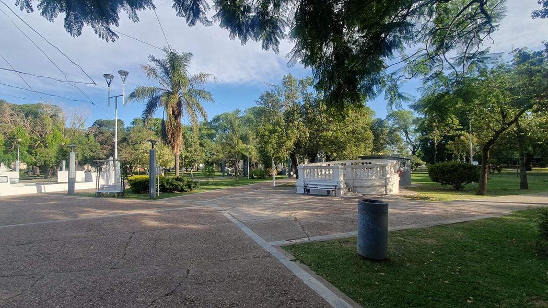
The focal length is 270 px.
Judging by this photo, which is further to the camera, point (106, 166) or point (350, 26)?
point (106, 166)

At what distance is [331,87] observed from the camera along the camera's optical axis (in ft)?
14.9

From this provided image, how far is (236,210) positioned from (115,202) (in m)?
6.72

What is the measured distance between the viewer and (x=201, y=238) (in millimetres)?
5872

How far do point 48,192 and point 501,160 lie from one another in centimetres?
6065

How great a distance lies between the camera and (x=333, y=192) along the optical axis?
13.3 meters

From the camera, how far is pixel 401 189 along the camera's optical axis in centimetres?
1776

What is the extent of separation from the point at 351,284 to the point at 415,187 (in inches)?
664

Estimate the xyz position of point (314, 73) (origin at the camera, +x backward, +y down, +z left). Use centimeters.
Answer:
(-465, -138, -69)

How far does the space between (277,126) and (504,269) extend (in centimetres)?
1749

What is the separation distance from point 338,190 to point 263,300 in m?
10.6

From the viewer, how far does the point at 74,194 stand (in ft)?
56.4

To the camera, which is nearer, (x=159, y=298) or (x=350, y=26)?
(x=159, y=298)

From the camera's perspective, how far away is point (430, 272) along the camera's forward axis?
158 inches

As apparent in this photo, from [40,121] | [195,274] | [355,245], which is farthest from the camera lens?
[40,121]

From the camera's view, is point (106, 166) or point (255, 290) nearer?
point (255, 290)

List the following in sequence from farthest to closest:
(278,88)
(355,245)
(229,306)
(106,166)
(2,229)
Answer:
(278,88)
(106,166)
(2,229)
(355,245)
(229,306)

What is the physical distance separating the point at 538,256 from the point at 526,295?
81.3 inches

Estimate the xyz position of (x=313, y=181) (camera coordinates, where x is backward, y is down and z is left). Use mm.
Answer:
(-14725, 1506, -2099)

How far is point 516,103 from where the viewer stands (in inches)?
486

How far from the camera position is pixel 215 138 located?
63724 mm

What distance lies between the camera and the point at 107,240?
5684 mm

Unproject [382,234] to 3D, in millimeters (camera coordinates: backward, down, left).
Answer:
(-4409, 1281, -1731)
